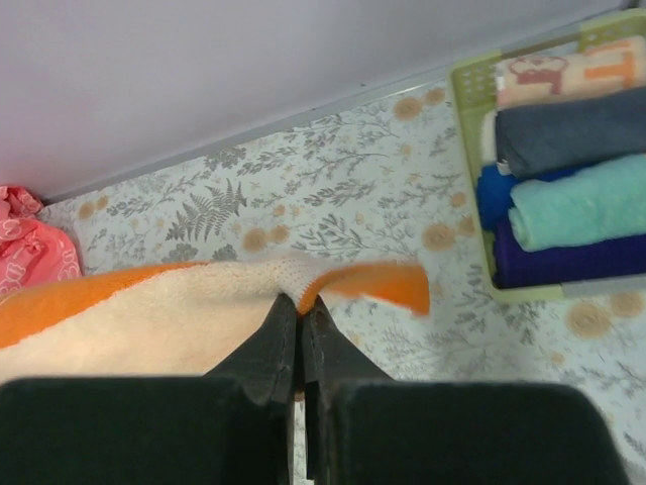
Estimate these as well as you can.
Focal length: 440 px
<question>Estimate, in the real 3D scene, the distance from the surface at column 6, row 247 to the surface at column 3, row 356.</question>
<answer>About 0.689 meters.</answer>
<question>I'm wondering how far the surface at column 49, row 142 is from the surface at column 5, row 120.</question>
<answer>About 0.071 meters.</answer>
<question>am i right that the surface at column 613, row 176 is further from camera than the surface at column 3, row 356
Write 1 for yes and 0 for no.</question>
<answer>1</answer>
<question>Estimate the camera's range to the surface at column 49, row 142.</question>
<answer>About 0.718 meters.</answer>
<question>Which is nearer in depth, the surface at column 468, row 160 or the surface at column 6, row 247?</question>
<answer>The surface at column 468, row 160.</answer>
